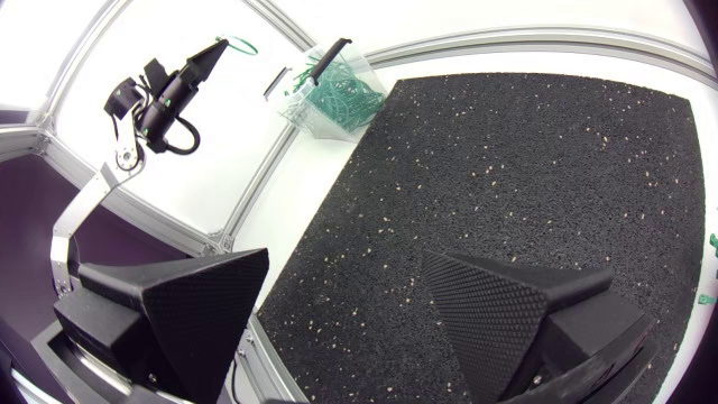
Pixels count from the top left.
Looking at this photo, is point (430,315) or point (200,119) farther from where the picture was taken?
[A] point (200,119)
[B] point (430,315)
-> A
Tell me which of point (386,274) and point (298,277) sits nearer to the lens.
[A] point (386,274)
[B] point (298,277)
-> A
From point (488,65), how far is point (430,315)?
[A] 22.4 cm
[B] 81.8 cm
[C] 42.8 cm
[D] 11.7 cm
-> C
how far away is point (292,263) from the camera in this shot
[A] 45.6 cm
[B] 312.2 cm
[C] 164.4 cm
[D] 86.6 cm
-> A
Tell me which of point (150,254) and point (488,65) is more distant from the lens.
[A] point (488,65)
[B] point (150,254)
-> B
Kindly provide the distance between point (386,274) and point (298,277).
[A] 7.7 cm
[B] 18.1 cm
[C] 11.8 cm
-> B
